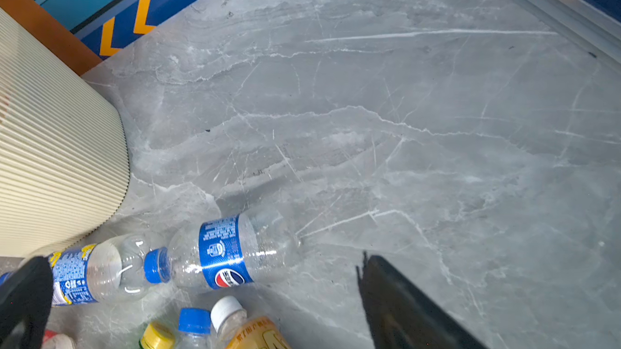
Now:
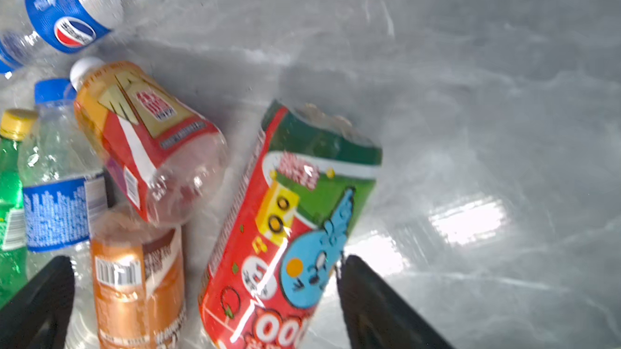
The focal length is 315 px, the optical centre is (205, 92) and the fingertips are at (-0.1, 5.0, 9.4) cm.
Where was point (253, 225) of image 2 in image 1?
out of view
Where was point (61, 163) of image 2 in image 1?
out of view
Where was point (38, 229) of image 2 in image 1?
out of view
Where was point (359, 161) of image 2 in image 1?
out of view
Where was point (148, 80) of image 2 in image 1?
[288, 347]
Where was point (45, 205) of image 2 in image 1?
out of view
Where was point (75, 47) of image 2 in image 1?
[223, 287]
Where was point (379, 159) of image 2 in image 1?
out of view
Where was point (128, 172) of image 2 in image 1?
out of view
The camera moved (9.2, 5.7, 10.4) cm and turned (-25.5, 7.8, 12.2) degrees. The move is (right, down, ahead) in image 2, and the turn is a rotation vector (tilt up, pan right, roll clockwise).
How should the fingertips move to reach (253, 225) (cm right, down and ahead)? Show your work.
Match in image 1: out of view, so can't triangulate
Depth by eye ~ 15.4 cm
Right of the camera ~ 2.4 cm
Down from the camera ~ 6.1 cm
Offset = (right, down, depth) - fingertips = (2.4, 6.1, 15.4) - (-0.1, 5.0, 9.4) = (2.5, 1.1, 6.0) cm
Between the fingers? no
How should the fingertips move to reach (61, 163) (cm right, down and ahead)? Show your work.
Match in image 1: out of view, so can't triangulate
Depth by eye ~ 21.9 cm
Right of the camera ~ -9.9 cm
Down from the camera ~ 4.6 cm
Offset = (right, down, depth) - fingertips = (-9.9, 4.6, 21.9) - (-0.1, 5.0, 9.4) = (-9.8, -0.4, 12.5) cm
Between the fingers? no
